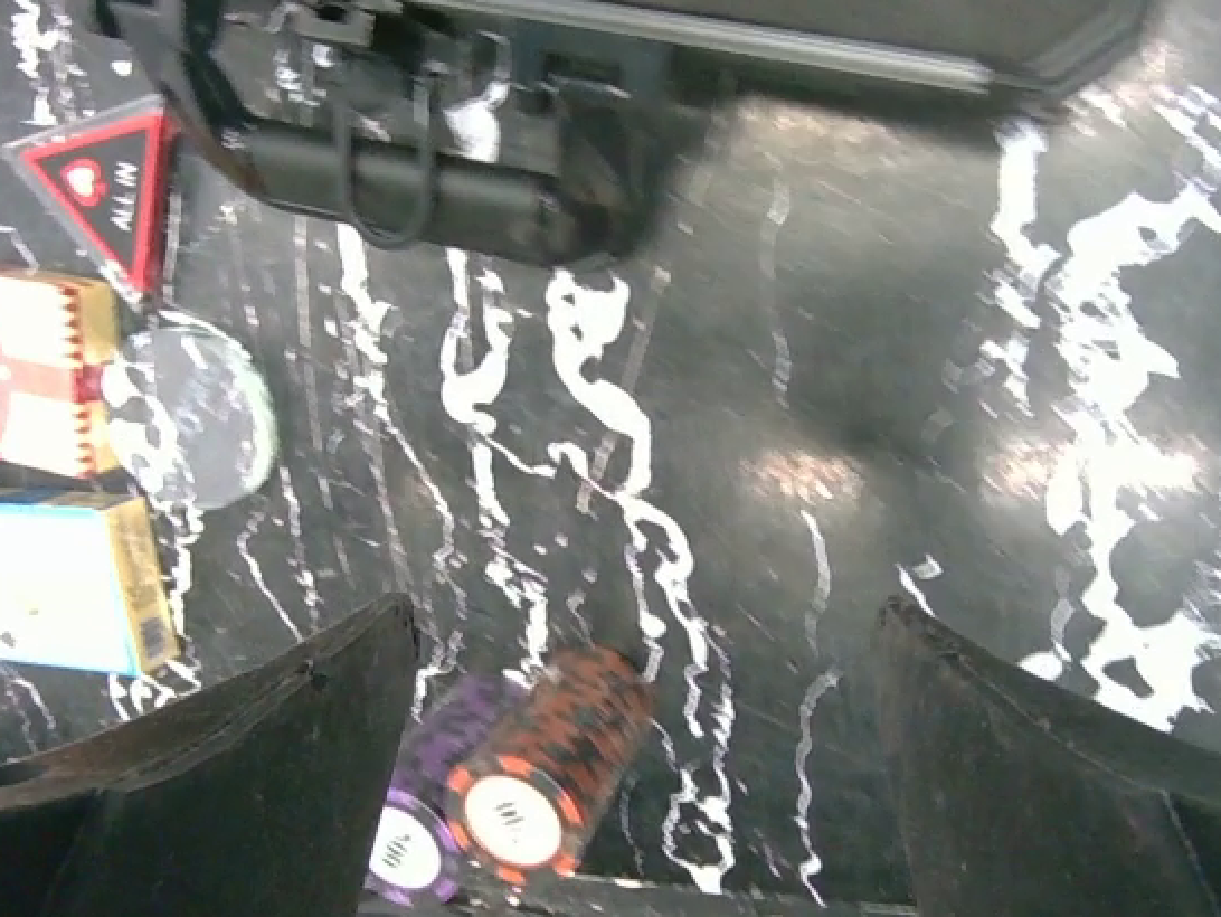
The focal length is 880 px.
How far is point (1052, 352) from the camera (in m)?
0.224
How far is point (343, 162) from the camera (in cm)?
23.3
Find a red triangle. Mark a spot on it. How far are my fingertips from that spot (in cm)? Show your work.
Where the fingertips would meet: pixel (638, 617), depth ≈ 14.9 cm
Red triangle: pixel (106, 173), depth ≈ 27.7 cm
Forward = object depth − fingertip depth = 27.7 − 14.9 = 12.8 cm
Right of the fingertips ≈ -17.1 cm
Down from the fingertips ≈ -12.4 cm
Straight-line distance = √(forward² + right² + down²) = √(12.8² + (-17.1)² + (-12.4)²) = 24.7 cm
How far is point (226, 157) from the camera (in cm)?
24.7
